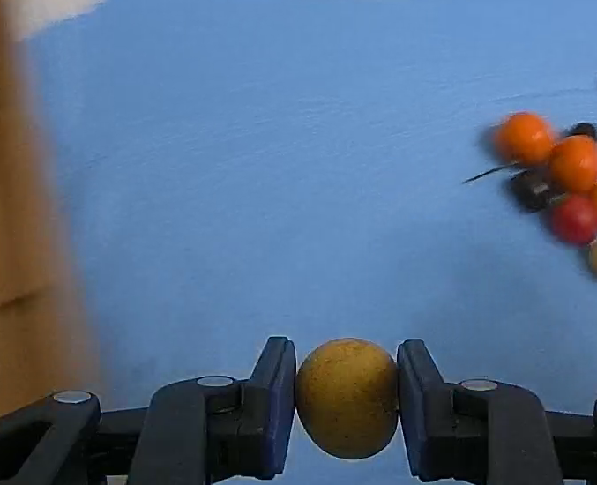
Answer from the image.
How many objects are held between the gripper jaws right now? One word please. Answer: One
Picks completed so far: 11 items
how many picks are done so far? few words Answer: 11 items picked
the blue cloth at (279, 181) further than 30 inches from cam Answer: no
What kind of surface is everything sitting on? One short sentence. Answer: The items are on a plain blue surface that looks like cloth.
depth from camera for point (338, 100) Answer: 16.7 inches
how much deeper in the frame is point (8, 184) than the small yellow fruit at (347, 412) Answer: 8.3 inches
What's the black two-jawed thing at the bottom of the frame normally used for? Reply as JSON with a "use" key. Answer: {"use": "gripping and picking up objects"}
